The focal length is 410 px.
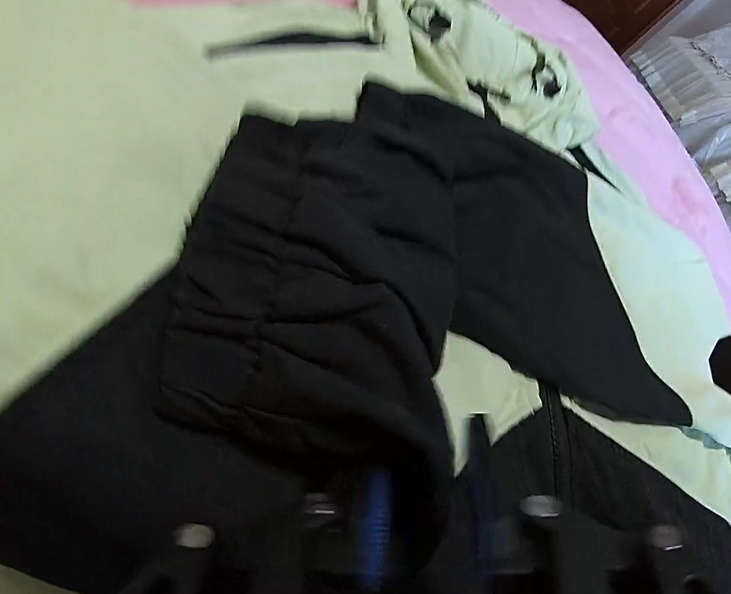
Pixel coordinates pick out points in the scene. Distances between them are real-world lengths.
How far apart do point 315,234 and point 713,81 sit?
170.1cm

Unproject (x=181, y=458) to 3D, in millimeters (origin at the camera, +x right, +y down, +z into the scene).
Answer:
(-47, 38, 89)

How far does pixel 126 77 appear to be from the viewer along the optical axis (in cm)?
12.4

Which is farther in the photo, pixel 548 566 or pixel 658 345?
pixel 658 345

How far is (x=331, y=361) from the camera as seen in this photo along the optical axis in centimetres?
10.0

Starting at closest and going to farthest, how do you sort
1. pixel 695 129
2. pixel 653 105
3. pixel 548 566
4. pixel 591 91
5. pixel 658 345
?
1. pixel 548 566
2. pixel 658 345
3. pixel 591 91
4. pixel 653 105
5. pixel 695 129

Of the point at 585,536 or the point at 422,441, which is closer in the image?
the point at 585,536

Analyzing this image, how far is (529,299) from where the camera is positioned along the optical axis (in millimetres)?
156

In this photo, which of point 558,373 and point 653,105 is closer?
point 558,373

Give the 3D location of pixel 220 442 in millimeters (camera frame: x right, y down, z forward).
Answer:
(-37, 35, 95)

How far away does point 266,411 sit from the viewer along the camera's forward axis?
0.094 m

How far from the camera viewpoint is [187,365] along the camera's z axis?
9.5 centimetres

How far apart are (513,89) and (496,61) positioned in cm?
2.8

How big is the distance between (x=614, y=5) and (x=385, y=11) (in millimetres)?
2764

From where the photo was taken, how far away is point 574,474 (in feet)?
0.411

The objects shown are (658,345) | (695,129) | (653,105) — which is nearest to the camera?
(658,345)

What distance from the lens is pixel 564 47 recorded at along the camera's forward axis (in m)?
0.500

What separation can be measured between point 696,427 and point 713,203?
56.1 cm

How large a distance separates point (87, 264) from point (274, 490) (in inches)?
3.07

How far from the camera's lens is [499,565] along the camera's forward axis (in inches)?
2.17

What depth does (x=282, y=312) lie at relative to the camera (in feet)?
0.342

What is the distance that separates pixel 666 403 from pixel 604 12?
2.877 m

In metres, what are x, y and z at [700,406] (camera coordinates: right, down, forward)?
(0.189, 0.061, 0.172)
